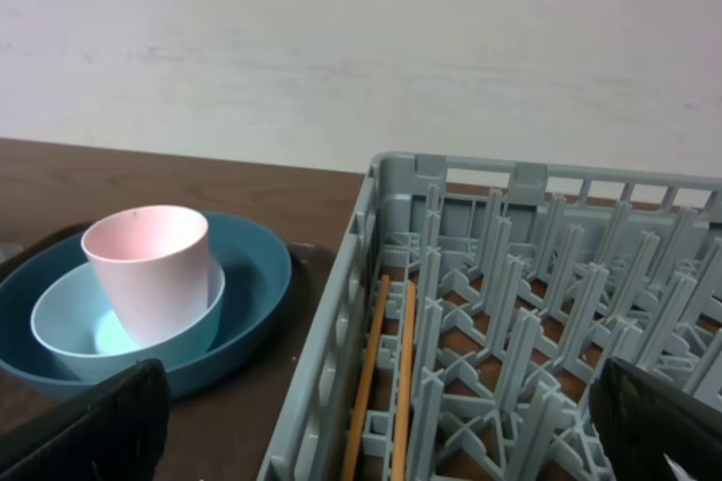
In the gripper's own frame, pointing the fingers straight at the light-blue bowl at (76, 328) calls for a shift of 0.211 meters to the left and 0.112 meters down.
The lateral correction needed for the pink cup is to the left.
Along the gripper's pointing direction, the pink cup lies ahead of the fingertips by 0.210 meters.
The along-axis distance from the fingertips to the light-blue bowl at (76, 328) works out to 0.177 meters.
